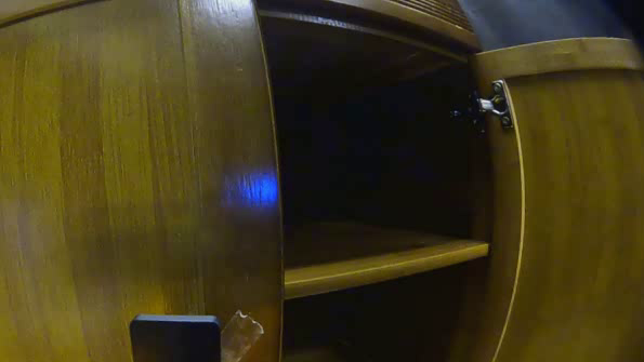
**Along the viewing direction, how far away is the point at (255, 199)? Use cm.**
about 15.3 centimetres

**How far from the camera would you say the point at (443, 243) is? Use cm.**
about 33.1 centimetres

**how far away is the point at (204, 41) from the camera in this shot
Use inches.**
about 5.5 inches

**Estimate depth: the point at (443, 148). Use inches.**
about 15.2 inches

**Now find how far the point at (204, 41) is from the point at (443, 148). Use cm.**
about 31.1 centimetres

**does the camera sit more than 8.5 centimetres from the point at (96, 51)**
yes

